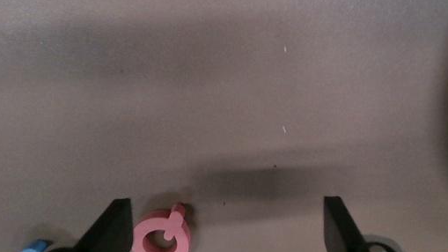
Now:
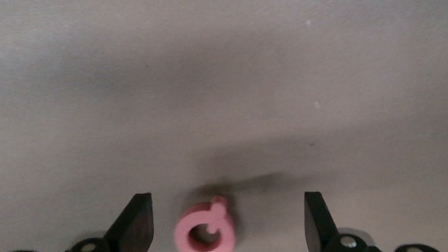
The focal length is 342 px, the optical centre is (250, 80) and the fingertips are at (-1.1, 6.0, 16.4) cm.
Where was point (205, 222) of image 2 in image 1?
[163, 228]
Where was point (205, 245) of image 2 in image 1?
[160, 250]
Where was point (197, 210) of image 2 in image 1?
[156, 216]
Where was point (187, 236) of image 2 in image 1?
[143, 240]
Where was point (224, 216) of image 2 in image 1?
[182, 225]
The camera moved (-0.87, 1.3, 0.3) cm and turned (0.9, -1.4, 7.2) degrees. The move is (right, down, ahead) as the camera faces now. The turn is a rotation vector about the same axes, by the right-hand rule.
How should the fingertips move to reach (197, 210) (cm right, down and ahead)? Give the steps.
Match in image 1: (156, 216)
Lens distortion: small
Without the rotation = (156, 216) rotated by (-0.9, 1.4, -7.2) degrees = (182, 232)
Disparity in y = 232 - 210 = 22 px
Pixels from centre = 232 - 80 = 152 px
Depth = (focal length * move down - pixels from centre * move ahead) / disparity = (342 * 1.3 - 152 * 0.3) / 22 = (444.6 - 45.6) / 22 = 399 / 22 = 18.1 cm
Right of the camera = (x - centre x) * depth / focal length = (197 - 250) * 18.1 / 342 = -2.8 cm
Down from the camera = (y - centre y) * depth / focal length = (210 - 80) * 18.1 / 342 = 6.9 cm
From the fingertips = (right, down, depth) - fingertips = (-2.8, 6.9, 18.1) - (-1.1, 6.0, 16.4) = (-1.7, 0.9, 1.7) cm
Between the fingers? no
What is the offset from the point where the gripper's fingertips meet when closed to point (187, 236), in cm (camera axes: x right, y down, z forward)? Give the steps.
Match in image 1: (143, 240)
Lens distortion: small
Without the rotation = (143, 240) rotated by (-0.9, 1.4, -7.2) degrees = (172, 257)
Disparity in y = 257 - 236 = 21 px
Pixels from centre = 257 - 80 = 177 px
Depth = (focal length * move down - pixels from centre * move ahead) / disparity = (342 * 1.3 - 177 * 0.3) / 21 = (444.6 - 53.1) / 21 = 391.5 / 21 = 18.6 cm
Right of the camera = (x - centre x) * depth / focal length = (187 - 250) * 18.6 / 342 = -3.4 cm
Down from the camera = (y - centre y) * depth / focal length = (236 - 80) * 18.6 / 342 = 8.5 cm
From the fingertips = (right, down, depth) - fingertips = (-3.4, 8.5, 18.6) - (-1.1, 6.0, 16.4) = (-2.3, 2.5, 2.2) cm
Between the fingers? no
